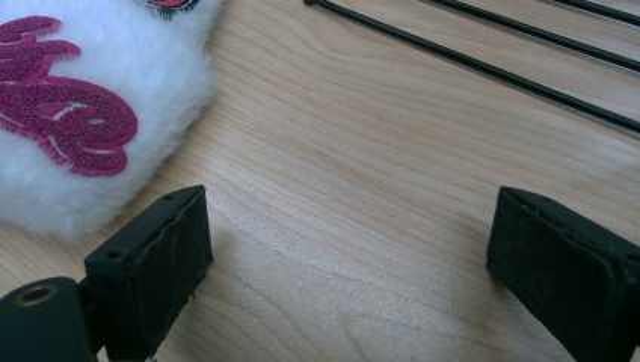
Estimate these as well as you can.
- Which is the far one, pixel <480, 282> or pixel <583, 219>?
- Pixel <480, 282>.
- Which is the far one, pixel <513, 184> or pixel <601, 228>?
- Pixel <513, 184>.
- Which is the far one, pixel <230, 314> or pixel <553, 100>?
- Pixel <553, 100>.
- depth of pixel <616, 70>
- 0.134 m.
